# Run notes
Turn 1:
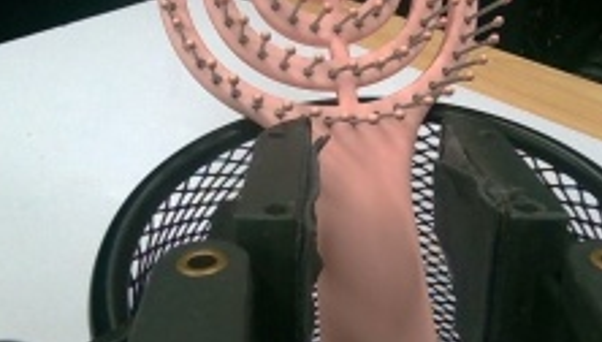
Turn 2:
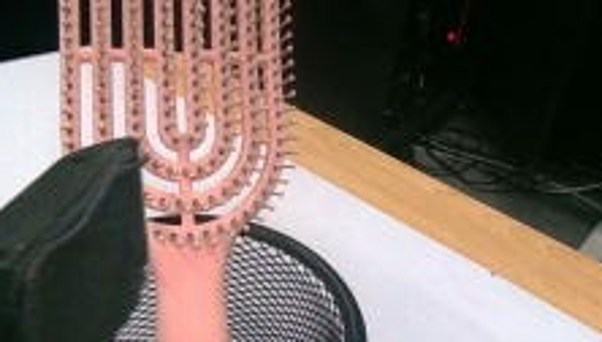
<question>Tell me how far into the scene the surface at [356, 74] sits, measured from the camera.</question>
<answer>From the lens, the surface at [356, 74] is about 165.5 centimeters away.</answer>
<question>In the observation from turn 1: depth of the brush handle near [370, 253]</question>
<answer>The camera's distance to the brush handle near [370, 253] comes out to 9.1 centimeters.</answer>
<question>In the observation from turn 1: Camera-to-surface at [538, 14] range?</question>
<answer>From the lens, the surface at [538, 14] is about 153.7 centimeters away.</answer>
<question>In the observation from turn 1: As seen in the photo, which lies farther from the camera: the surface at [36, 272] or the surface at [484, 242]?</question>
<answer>Depth comparison of the surface at [36, 272] and the surface at [484, 242]: the farther is the surface at [36, 272].</answer>
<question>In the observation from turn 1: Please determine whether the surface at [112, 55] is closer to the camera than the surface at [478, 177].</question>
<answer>No</answer>
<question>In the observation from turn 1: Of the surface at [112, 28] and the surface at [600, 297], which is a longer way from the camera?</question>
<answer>Seen from the camera, of the surface at [112, 28] and the surface at [600, 297] the further one is the surface at [112, 28].</answer>
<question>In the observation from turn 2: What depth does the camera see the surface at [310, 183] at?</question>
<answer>The surface at [310, 183] sits 40.4 centimeters from the camera.</answer>
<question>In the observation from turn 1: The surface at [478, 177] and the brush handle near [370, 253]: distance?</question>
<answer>A string stretched from the surface at [478, 177] to the brush handle near [370, 253] would measure 2.0 centimeters.</answer>
